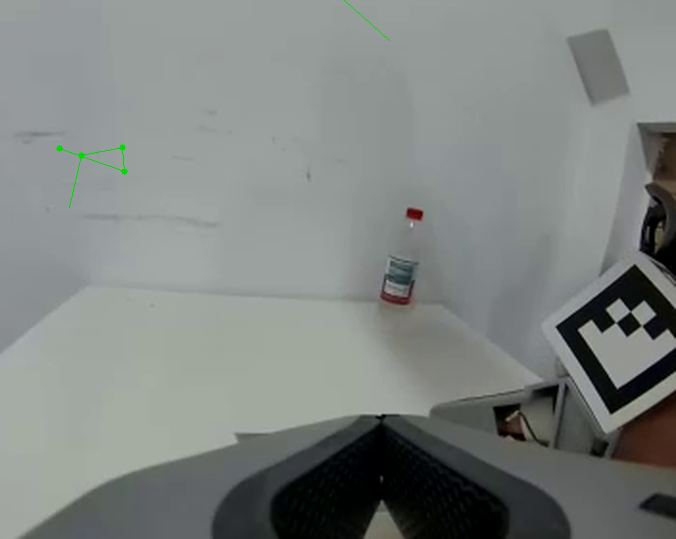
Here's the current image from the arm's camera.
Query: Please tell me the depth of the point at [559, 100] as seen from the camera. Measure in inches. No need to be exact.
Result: 26 in
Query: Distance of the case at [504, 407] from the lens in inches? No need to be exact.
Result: 6 in
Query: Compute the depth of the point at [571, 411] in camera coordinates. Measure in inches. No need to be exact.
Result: 4 in
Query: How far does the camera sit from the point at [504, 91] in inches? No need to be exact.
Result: 24 in
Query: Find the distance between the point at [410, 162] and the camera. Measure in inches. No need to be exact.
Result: 24 in
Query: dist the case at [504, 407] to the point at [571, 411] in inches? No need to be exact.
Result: 2 in
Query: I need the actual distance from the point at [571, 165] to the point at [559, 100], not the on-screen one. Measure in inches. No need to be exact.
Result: 8 in
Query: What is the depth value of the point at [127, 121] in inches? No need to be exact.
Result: 19 in
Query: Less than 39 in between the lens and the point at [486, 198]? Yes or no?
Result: yes
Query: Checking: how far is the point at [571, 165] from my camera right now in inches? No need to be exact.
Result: 28 in
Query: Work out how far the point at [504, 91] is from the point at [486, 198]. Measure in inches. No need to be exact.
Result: 12 in
